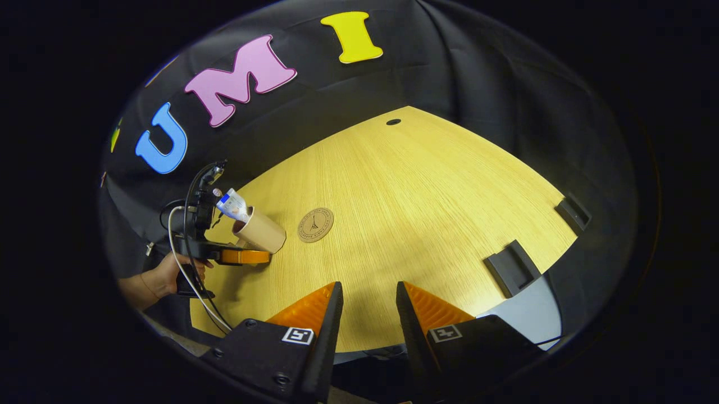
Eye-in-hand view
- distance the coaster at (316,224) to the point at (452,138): 41.6 cm
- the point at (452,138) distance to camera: 39.7 cm
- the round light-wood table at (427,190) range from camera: 32.3 cm
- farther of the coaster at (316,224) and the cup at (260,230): the coaster
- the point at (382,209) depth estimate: 33.8 cm
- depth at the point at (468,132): 39.2 cm
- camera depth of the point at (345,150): 55.5 cm
